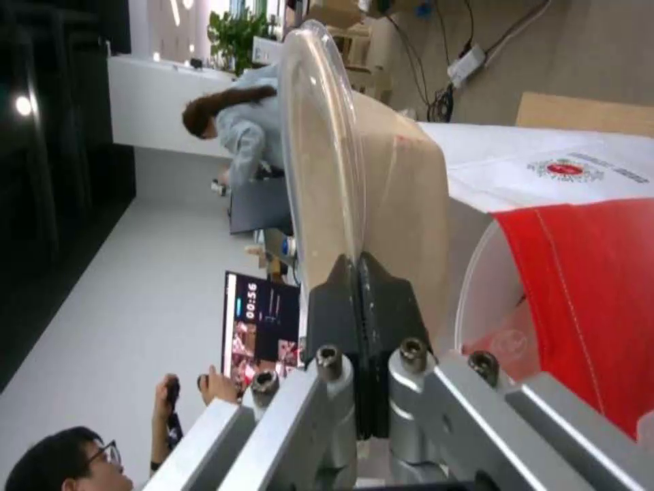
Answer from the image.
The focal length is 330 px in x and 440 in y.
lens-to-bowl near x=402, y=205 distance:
16.3 centimeters.
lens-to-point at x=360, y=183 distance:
14.7 centimeters.
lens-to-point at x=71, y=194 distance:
448.9 centimeters.
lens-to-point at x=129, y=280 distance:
422.5 centimeters.
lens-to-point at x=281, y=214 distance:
206.9 centimeters.
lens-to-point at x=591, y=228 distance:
16.5 centimeters.
